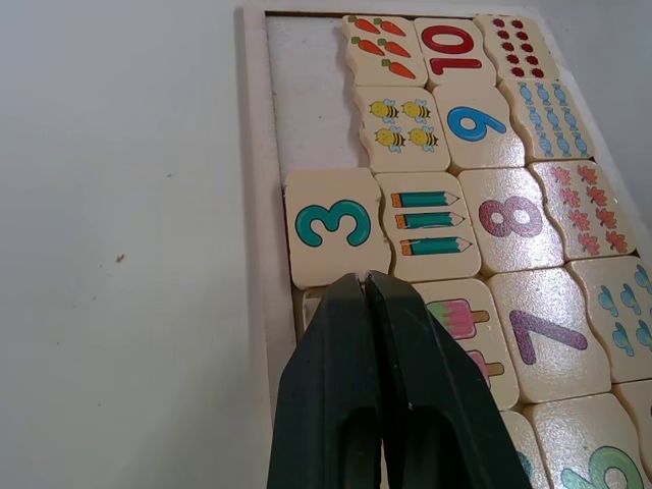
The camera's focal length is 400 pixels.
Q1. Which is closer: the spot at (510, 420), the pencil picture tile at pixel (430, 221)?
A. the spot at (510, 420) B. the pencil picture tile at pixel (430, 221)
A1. A

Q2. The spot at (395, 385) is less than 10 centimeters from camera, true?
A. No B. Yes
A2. B

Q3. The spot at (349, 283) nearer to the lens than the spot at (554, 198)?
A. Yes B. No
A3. A

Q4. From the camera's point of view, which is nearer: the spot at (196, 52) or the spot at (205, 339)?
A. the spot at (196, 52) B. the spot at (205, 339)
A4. B

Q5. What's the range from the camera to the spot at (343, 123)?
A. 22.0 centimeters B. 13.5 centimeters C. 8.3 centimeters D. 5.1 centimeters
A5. B

